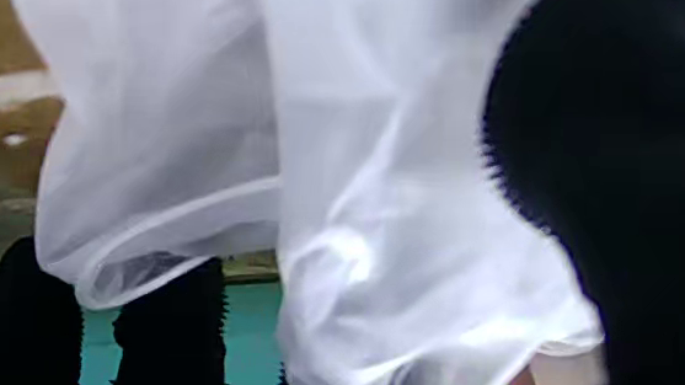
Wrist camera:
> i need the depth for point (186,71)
roughly 3.3 inches
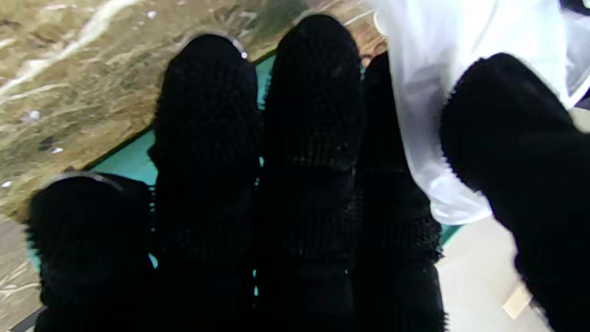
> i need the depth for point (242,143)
roughly 3.2 inches
